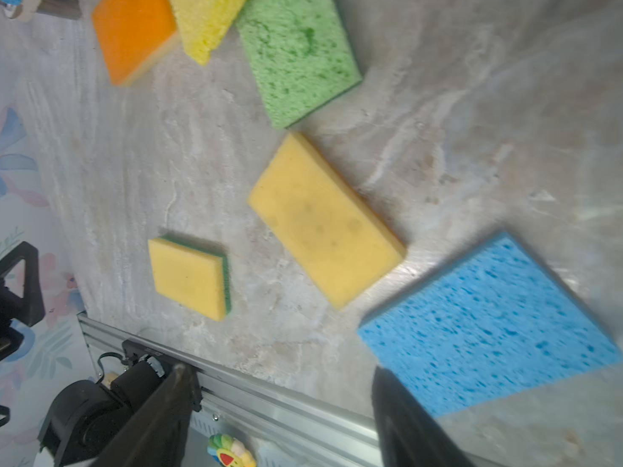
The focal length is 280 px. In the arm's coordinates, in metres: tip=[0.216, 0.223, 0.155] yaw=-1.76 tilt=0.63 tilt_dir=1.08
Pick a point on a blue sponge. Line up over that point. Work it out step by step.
Blue sponge: at (490, 333)
Where the gripper would land: (382, 255)
Gap right in the image ≈ 0.067 m
Gap up in the image ≈ -0.035 m
Image right, in the arm's axes = (cos(yaw), sin(yaw)) = (cos(-1.76), sin(-1.76)) = (-0.188, -0.982)
Image up, in the arm's axes = (-sin(yaw), cos(yaw)) = (0.982, -0.188)
Move = gap right × image right + gap up × image up = 0.067 × (-0.188, -0.982) + (-0.035) × (0.982, -0.188) = (-0.047, -0.059) m
Goal = tip + move = (0.216, 0.223) + (-0.047, -0.059) = (0.169, 0.164) m
Length of the move = √((-0.047)² + (-0.059)²) = 0.075 m
Already lined up (within 0.02 m)? 0.075 ≥ 0.02, so no
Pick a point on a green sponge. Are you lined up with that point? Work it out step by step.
Green sponge: at (290, 25)
Where the gripper would land: (382, 255)
Gap right in the image ≈ -0.073 m
Gap up in the image ≈ 0.138 m
Image right, in the arm's axes = (cos(yaw), sin(yaw)) = (cos(-1.76), sin(-1.76)) = (-0.188, -0.982)
Image up, in the arm's axes = (-sin(yaw), cos(yaw)) = (0.982, -0.188)
Move = gap right × image right + gap up × image up = -0.073 × (-0.188, -0.982) + 0.138 × (0.982, -0.188) = (0.149, 0.046) m
Goal = tip + move = (0.216, 0.223) + (0.149, 0.046) = (0.365, 0.269) m
Length of the move = √(0.149² + 0.046²) = 0.156 m
Lined up (within 0.02 m)? 0.156 ≥ 0.02, so no
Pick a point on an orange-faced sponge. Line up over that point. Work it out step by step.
Orange-faced sponge: at (191, 273)
Where the gripper would land: (382, 255)
Gap right in the image ≈ -0.203 m
Gap up in the image ≈ -0.068 m
Image right, in the arm's axes = (cos(yaw), sin(yaw)) = (cos(-1.76), sin(-1.76)) = (-0.188, -0.982)
Image up, in the arm's axes = (-sin(yaw), cos(yaw)) = (0.982, -0.188)
Move = gap right × image right + gap up × image up = -0.203 × (-0.188, -0.982) + (-0.068) × (0.982, -0.188) = (-0.029, 0.212) m
Goal = tip + move = (0.216, 0.223) + (-0.029, 0.212) = (0.187, 0.435) m
Length of the move = √((-0.029)² + 0.212²) = 0.214 m
Already lined up (within 0.02 m)? 0.214 ≥ 0.02, so no
